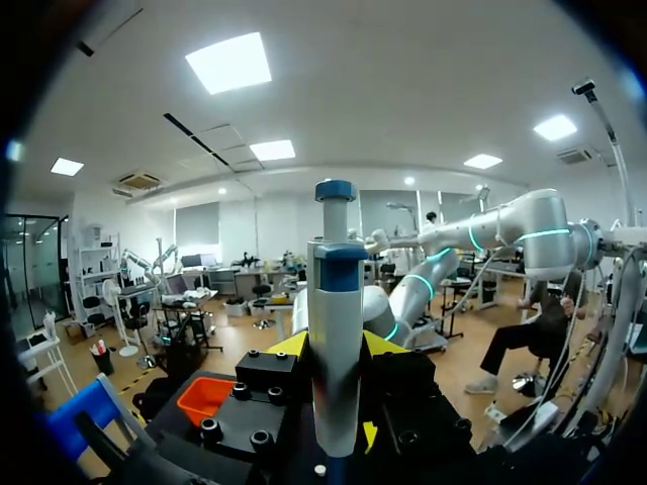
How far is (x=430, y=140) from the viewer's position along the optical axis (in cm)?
263.2

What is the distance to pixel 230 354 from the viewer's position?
83.41 inches

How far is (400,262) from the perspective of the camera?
397.6cm

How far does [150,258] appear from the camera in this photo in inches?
160.84

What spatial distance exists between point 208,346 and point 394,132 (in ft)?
12.015

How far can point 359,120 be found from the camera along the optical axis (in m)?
2.207

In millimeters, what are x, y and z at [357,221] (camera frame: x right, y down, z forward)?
(597, -794, 5376)

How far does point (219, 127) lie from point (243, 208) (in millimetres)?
3384

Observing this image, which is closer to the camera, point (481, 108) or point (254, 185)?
point (481, 108)

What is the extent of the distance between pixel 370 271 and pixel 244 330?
295.5cm

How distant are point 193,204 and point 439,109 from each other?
5934mm

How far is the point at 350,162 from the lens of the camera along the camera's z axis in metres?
3.625

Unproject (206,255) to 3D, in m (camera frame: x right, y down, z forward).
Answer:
(-3.374, 0.052, 5.001)

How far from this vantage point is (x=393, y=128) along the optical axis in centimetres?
238.5

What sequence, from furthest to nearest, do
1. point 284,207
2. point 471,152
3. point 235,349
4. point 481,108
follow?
point 284,207 → point 471,152 → point 235,349 → point 481,108

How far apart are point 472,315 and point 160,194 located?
245.06 inches

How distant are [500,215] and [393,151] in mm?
3214

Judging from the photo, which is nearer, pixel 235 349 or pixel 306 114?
pixel 306 114

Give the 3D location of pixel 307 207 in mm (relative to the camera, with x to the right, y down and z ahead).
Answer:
(-636, -1119, 5174)

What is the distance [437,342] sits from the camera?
201.3 centimetres

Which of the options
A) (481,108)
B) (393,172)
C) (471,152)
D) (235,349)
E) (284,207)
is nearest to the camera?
(481,108)

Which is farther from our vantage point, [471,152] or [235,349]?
[471,152]

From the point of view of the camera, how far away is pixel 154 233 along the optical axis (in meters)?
4.306
